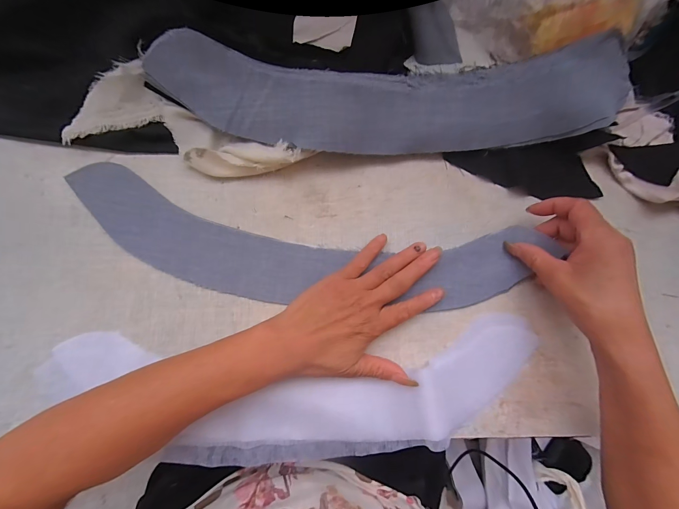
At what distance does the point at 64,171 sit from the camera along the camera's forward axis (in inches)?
11.54

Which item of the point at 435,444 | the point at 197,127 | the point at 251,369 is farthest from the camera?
the point at 197,127

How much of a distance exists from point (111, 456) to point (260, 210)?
0.709 feet

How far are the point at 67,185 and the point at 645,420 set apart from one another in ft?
1.713

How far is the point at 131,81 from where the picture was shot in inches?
11.55

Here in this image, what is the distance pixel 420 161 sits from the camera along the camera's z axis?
1.032ft

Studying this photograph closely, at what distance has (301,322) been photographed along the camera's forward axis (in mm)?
253

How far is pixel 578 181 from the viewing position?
0.320 meters

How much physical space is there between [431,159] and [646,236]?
241 millimetres

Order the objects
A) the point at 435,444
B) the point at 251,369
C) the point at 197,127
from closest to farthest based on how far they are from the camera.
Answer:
1. the point at 251,369
2. the point at 435,444
3. the point at 197,127

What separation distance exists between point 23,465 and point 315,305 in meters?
0.204

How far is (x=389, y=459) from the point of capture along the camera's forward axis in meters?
0.362

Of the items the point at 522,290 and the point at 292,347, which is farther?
the point at 522,290

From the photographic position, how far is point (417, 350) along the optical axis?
0.955 ft

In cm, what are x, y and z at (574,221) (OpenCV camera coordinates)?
(20.0, -2.8, 25.7)

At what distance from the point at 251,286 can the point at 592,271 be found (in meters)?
0.287

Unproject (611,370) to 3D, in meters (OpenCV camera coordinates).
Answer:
(0.210, 0.090, 0.232)

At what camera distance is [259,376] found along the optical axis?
0.768 ft

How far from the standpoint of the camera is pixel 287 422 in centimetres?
27.7

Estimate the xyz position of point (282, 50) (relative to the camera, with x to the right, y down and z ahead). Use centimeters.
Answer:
(-5.5, -19.7, 29.1)

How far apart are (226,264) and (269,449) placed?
17.3cm

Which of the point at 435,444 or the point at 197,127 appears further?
the point at 197,127

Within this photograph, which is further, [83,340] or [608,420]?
[83,340]
